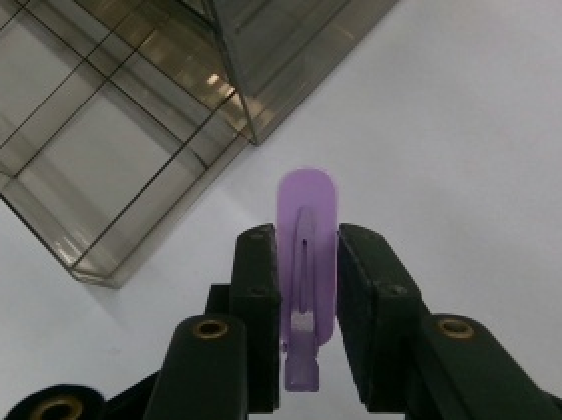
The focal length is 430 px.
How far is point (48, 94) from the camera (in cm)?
21.3
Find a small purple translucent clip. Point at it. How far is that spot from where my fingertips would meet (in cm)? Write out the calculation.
Where the fingertips would meet: at (306, 263), depth: about 11.2 cm
Small purple translucent clip: at (305, 211), depth: about 9.2 cm
Ahead = object depth - fingertip depth = 9.2 - 11.2 = -2.0 cm
Right of the fingertips: about -0.2 cm
Down from the fingertips: about -1.2 cm
Total distance = sqrt(ahead^2 + right^2 + down^2) = sqrt((-2.0)^2 + (-0.2)^2 + (-1.2)^2) = 2.3 cm
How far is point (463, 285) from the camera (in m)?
0.17
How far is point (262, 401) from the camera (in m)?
0.08
